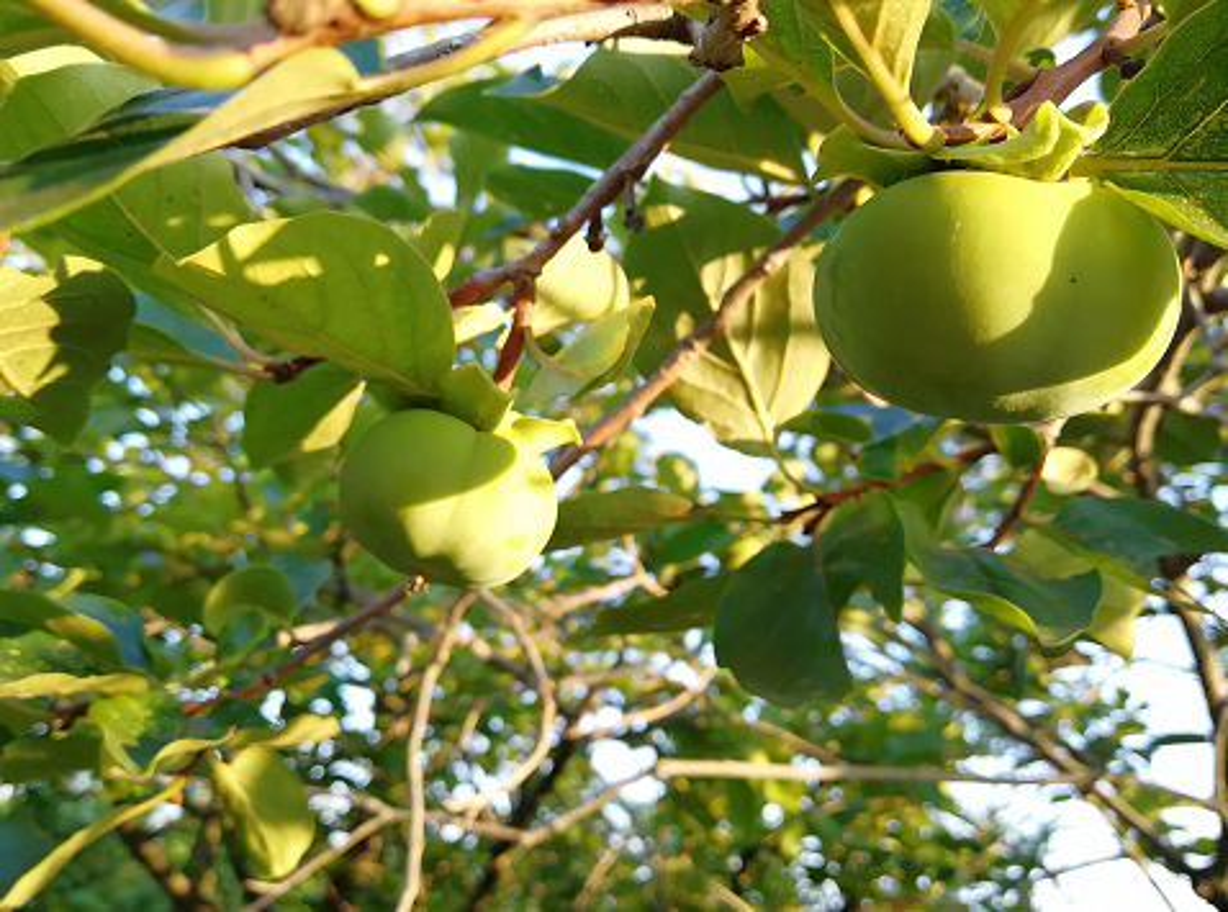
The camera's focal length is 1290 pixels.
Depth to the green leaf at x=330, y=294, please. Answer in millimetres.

267 millimetres.

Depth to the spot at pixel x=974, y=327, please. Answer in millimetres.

222 millimetres.

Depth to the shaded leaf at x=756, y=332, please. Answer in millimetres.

387 millimetres.

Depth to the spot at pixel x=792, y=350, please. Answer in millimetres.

393 millimetres.

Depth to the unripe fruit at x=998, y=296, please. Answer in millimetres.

220 millimetres.

